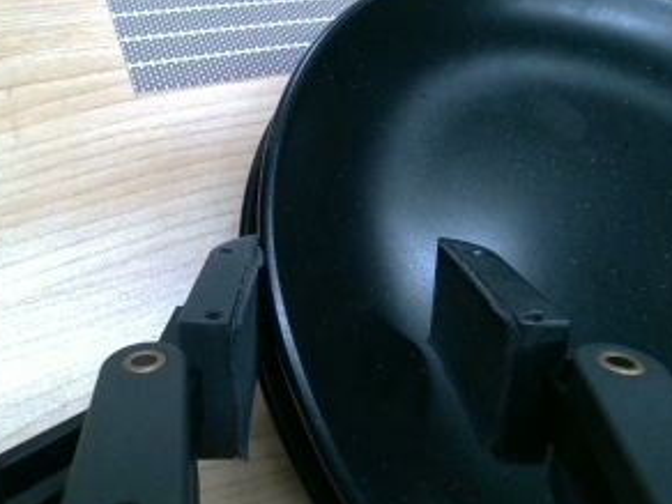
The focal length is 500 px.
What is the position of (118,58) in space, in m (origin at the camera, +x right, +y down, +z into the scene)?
(-0.076, -0.067, 0.169)

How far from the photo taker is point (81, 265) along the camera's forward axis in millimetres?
134

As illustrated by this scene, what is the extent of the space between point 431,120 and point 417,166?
0.77 inches

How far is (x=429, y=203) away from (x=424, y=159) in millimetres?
15

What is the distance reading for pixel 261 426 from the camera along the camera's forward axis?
0.12 metres

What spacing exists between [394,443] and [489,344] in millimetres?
30

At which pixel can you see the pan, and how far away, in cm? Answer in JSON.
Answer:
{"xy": [530, 148], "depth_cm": 16.7}

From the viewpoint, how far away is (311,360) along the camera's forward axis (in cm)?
9.7

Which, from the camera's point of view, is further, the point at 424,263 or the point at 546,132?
the point at 546,132

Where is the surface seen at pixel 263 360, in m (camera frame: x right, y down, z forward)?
(-0.013, 0.020, 0.091)

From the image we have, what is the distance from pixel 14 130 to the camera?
14.7 cm

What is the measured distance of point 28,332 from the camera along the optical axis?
0.405 feet

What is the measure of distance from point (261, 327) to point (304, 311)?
12mm

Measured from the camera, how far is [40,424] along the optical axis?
115 mm

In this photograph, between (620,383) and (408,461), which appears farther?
(408,461)

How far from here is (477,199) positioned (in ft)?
0.49

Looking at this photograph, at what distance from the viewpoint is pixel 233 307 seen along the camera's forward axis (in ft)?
0.24

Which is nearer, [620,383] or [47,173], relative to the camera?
[620,383]
